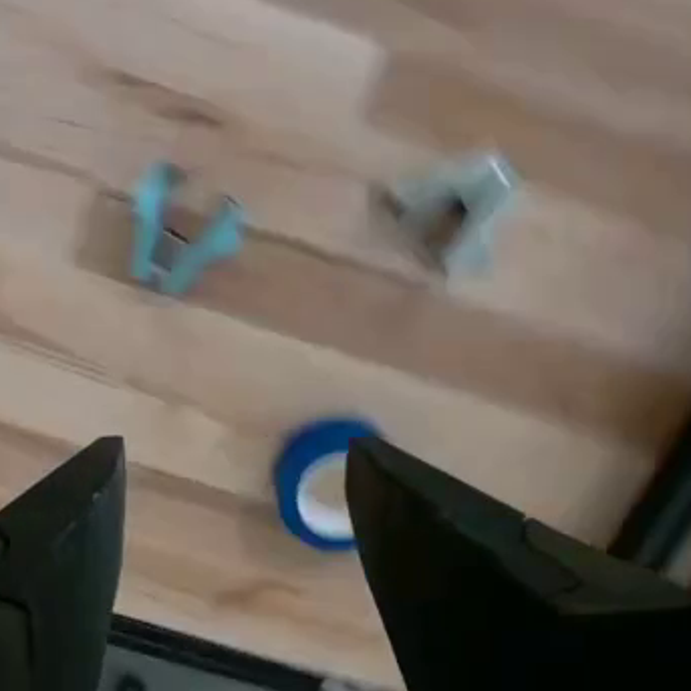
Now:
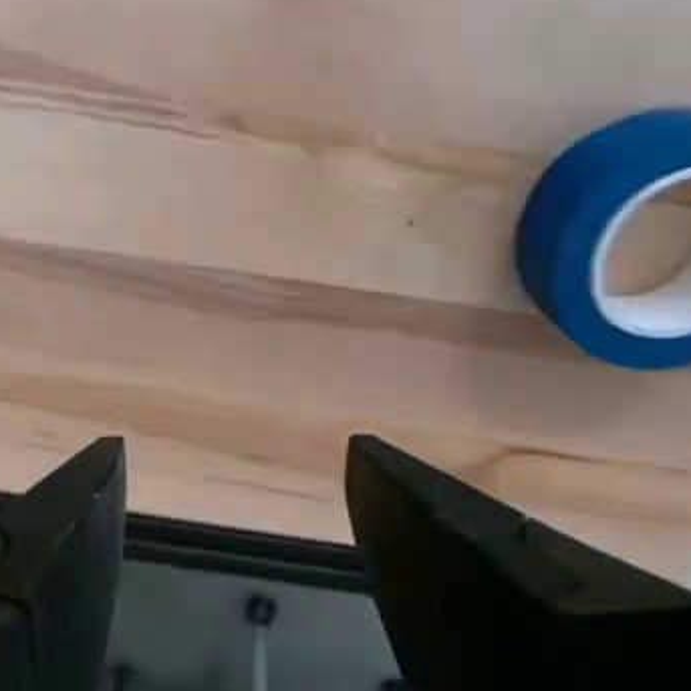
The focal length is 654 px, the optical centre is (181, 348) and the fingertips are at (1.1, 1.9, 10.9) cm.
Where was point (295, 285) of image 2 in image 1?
[154, 471]
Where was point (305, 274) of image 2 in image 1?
[160, 466]
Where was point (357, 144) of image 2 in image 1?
[194, 404]
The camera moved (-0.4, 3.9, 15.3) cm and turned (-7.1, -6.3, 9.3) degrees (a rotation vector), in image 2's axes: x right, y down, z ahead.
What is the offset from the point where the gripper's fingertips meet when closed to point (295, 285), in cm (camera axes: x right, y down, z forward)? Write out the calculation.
Same point in image 1: (154, 471)
Lens distortion: small
With the camera's turn undone = (154, 471) rotated by (7.1, 6.3, -9.3) degrees = (239, 386)
Shift in y = 386 − 285 = 101 px
Pixels from centre = 386 − 348 = 38 px
Depth = (focal length × move down − pixels from centre × move ahead) ÷ shift = (654 × 3.9 − 38 × 15.3) ÷ 101 = (2550.6 − 581.4) ÷ 101 = 1969.2 ÷ 101 = 19.5 cm
Right of the camera = (x − centre x) × depth ÷ focal length = (295 − 181) × 19.5 ÷ 654 = 3.4 cm
Down from the camera = (y − centre y) × depth ÷ focal length = (285 − 348) × 19.5 ÷ 654 = -1.9 cm
Offset = (right, down, depth) − fingertips = (3.4, -1.9, 19.5) − (1.1, 1.9, 10.9) = (2.3, -3.8, 8.6) cm
Between the fingers? no
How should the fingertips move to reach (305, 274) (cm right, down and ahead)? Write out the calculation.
Same point in image 1: (160, 466)
Lens distortion: small
With the camera's turn undone = (160, 466) rotated by (7.1, 6.3, -9.3) degrees = (244, 380)
Shift in y = 380 − 274 = 106 px
Pixels from centre = 380 − 348 = 32 px
Depth = (focal length × move down − pixels from centre × move ahead) ÷ shift = (654 × 3.9 − 32 × 15.3) ÷ 106 = (2550.6 − 489.6) ÷ 106 = 2061 ÷ 106 = 19.4 cm
Right of the camera = (x − centre x) × depth ÷ focal length = (305 − 181) × 19.4 ÷ 654 = 3.7 cm
Down from the camera = (y − centre y) × depth ÷ focal length = (274 − 348) × 19.4 ÷ 654 = -2.2 cm
Offset = (right, down, depth) − fingertips = (3.7, -2.2, 19.4) − (1.1, 1.9, 10.9) = (2.6, -4.1, 8.5) cm
Between the fingers? no
